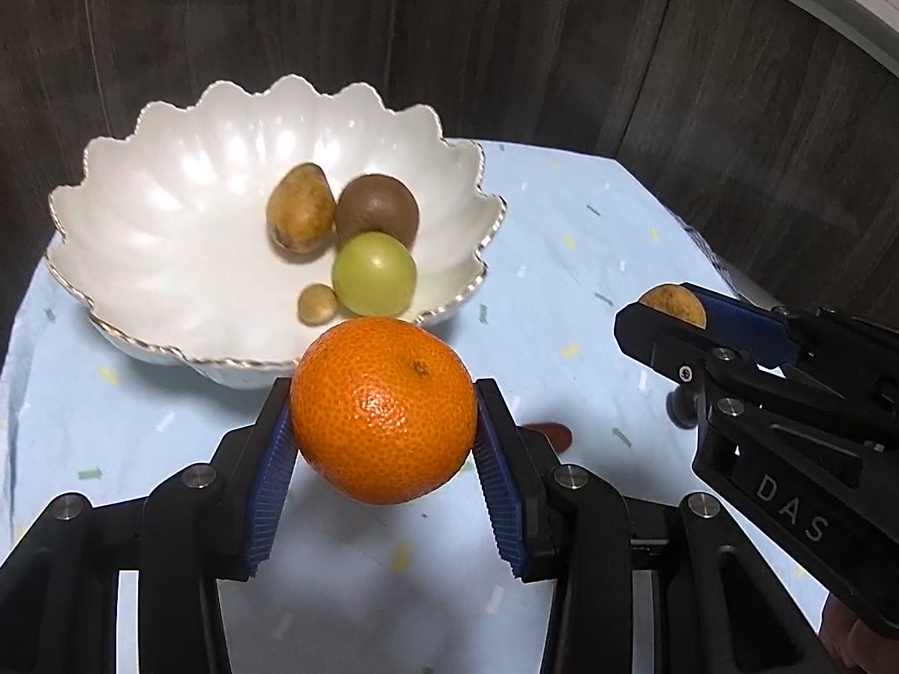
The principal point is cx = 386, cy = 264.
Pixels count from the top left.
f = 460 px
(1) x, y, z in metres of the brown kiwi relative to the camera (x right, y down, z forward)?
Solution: (-0.004, -0.038, 0.278)
